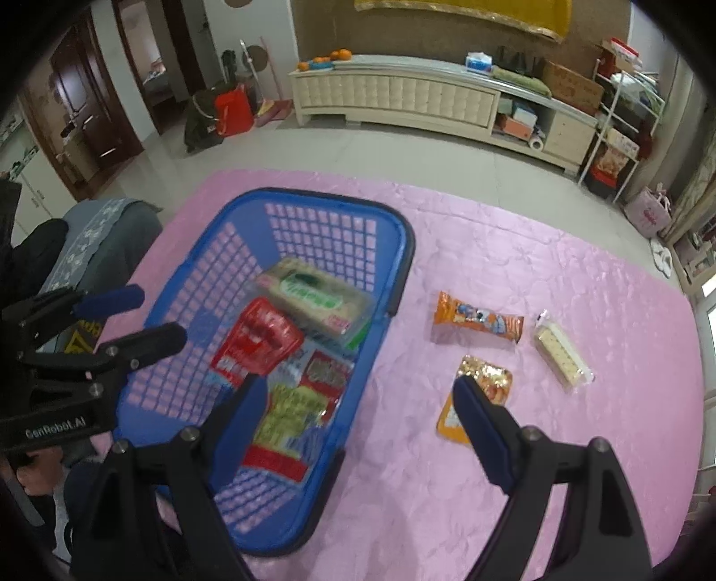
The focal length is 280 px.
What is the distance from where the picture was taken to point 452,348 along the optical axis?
0.28m

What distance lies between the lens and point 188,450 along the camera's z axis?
2.39 inches

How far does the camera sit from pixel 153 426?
6.57 inches

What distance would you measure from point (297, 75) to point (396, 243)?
154.5 centimetres

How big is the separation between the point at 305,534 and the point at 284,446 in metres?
0.13

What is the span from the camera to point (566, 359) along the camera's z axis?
0.810 feet

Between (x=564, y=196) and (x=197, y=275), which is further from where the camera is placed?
(x=564, y=196)

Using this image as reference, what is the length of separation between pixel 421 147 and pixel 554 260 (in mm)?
1145

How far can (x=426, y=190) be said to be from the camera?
15.66 inches

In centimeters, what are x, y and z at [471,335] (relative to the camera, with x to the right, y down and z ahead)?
(12.3, 3.6, 28.1)

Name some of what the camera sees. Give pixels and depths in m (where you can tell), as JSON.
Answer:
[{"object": "orange bar", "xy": [477, 322], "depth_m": 0.263}, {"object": "gold pouch", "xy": [495, 381], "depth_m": 0.253}, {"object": "green-labelled cracker pack", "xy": [313, 297], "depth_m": 0.234}, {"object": "cracker packet", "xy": [562, 353], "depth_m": 0.251}, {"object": "red pouch", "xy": [257, 342], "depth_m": 0.229}, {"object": "pink cloth", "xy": [597, 410]}]

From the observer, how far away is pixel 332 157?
119.9 centimetres

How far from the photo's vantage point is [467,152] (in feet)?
3.87

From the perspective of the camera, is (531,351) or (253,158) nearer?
(531,351)

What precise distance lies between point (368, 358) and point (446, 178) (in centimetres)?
116.3

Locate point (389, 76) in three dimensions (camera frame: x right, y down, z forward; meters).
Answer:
(0.149, -1.136, 1.013)

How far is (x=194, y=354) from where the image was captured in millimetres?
222

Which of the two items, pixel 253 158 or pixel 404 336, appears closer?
pixel 404 336
